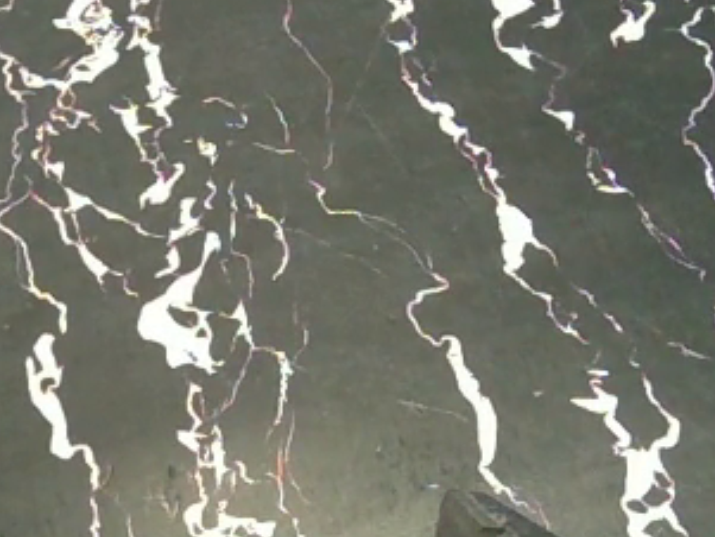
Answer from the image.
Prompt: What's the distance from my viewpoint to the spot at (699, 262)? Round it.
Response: 15 in

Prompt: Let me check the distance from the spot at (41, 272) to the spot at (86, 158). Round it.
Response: 2 in

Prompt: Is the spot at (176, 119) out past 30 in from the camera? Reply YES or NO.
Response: NO

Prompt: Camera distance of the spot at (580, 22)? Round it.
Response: 17 in

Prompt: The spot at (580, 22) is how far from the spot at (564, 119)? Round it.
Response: 2 in

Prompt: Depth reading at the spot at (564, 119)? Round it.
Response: 16 in

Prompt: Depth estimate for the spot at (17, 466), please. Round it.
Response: 14 in

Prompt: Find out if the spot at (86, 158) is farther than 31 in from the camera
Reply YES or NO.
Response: NO

